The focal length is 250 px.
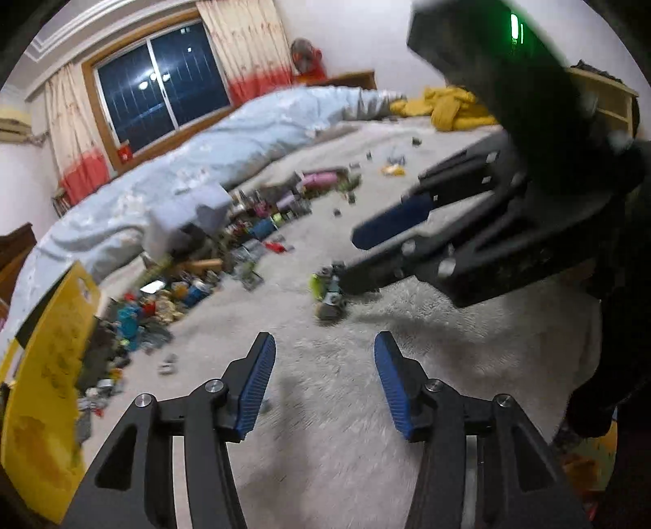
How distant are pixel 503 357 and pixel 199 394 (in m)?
0.140

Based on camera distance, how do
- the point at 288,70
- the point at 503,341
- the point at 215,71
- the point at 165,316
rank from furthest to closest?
the point at 288,70 > the point at 215,71 > the point at 165,316 > the point at 503,341

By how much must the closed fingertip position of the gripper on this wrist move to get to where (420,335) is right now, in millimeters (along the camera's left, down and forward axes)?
(-54, 0, 0)

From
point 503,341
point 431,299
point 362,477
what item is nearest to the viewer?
point 362,477

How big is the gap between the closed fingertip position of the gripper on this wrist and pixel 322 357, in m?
0.016

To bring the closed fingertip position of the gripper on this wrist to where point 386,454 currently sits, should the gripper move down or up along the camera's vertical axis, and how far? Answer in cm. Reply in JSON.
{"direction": "down", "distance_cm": 4.6}

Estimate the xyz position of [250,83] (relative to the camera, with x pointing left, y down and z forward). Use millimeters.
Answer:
(812, -2070, 2059)

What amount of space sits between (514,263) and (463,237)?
0.089 ft

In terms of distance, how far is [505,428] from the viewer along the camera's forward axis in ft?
0.164

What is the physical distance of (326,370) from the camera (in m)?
0.131

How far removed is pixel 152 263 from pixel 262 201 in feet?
0.608

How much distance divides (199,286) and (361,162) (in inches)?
12.85

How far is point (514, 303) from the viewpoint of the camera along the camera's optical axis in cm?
12.3

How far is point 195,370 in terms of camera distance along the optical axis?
0.151 metres

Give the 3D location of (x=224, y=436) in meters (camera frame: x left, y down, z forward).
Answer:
(0.031, 0.051, 0.062)

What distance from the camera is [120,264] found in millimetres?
415

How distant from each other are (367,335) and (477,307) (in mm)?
71

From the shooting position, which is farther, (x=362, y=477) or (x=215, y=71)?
(x=215, y=71)

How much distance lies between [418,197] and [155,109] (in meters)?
3.027

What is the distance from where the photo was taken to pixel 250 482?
8.8 cm

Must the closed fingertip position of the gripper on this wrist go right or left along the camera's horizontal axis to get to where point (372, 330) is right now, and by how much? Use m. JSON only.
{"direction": "right", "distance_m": 0.028}

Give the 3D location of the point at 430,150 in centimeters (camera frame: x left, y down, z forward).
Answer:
(-17.5, -20.3, 35.4)

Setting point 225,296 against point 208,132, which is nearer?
point 225,296

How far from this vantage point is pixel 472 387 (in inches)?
3.87

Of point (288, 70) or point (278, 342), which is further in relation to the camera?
point (288, 70)

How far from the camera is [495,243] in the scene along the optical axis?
0.072 metres

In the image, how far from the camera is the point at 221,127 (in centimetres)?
64.7
